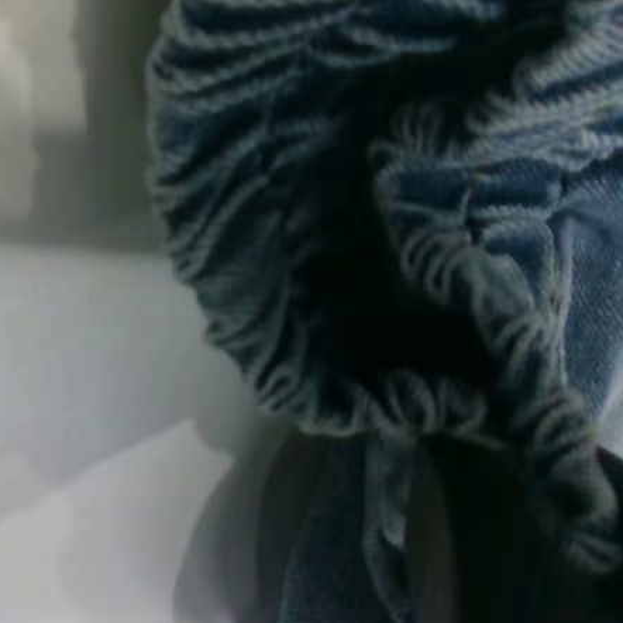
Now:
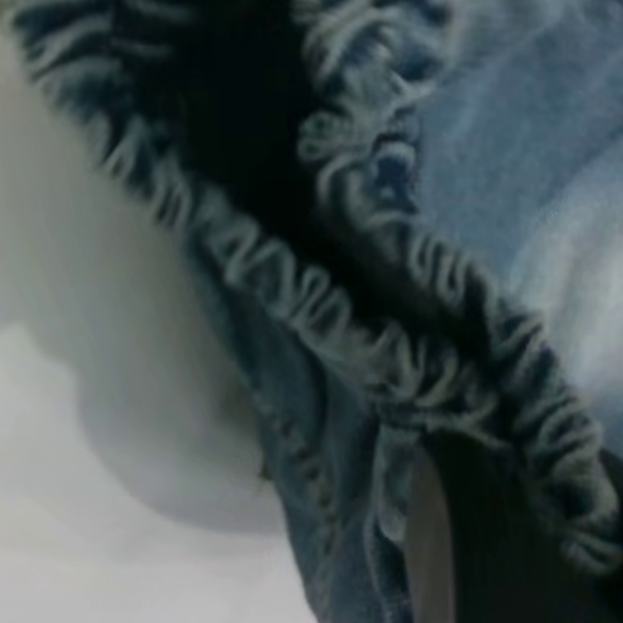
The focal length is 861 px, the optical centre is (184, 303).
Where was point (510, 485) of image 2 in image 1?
on the gripper
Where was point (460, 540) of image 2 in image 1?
on the gripper
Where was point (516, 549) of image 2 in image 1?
on the gripper
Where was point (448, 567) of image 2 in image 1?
on the gripper
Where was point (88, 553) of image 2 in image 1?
out of view
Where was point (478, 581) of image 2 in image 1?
on the gripper
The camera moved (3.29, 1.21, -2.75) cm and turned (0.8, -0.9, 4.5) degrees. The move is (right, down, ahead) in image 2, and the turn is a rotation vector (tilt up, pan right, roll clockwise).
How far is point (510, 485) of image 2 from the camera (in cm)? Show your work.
Same point in image 1: it moves with the camera, so can't triangulate
Estimated depth ≈ 11.1 cm
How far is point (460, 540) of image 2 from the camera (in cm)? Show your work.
Same point in image 1: it moves with the camera, so can't triangulate
Estimated depth ≈ 9.7 cm
